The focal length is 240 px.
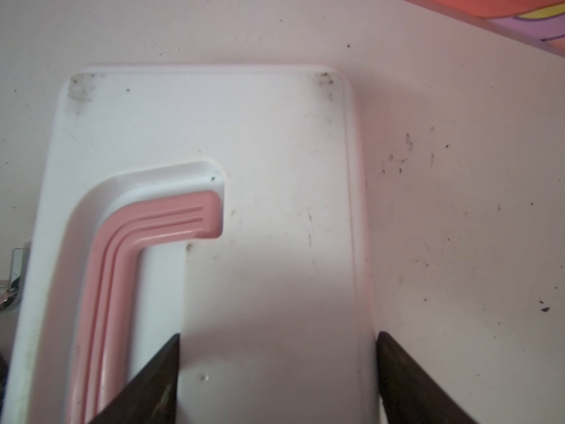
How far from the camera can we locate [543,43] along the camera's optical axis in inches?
10.92

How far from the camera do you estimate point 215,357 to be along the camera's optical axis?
84 mm

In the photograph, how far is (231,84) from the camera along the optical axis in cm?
10.6

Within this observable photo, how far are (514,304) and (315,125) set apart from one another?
0.25 metres

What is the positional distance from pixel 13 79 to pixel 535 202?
54.1 cm

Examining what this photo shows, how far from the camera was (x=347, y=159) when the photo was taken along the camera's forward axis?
0.10m

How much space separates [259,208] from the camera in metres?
0.10

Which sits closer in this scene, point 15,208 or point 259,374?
point 259,374

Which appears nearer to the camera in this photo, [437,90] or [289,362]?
[289,362]

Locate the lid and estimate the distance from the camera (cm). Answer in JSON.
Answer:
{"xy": [262, 146], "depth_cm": 10.0}

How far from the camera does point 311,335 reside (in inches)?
3.35

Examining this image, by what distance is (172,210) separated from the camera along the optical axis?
101 mm

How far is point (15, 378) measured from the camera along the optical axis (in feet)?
0.28

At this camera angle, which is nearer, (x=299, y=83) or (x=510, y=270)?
(x=299, y=83)

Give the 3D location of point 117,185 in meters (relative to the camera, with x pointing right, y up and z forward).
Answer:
(-0.072, 0.011, 0.101)

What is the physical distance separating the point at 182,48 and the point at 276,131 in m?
0.23

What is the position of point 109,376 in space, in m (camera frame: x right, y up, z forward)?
(-0.067, -0.060, 0.090)
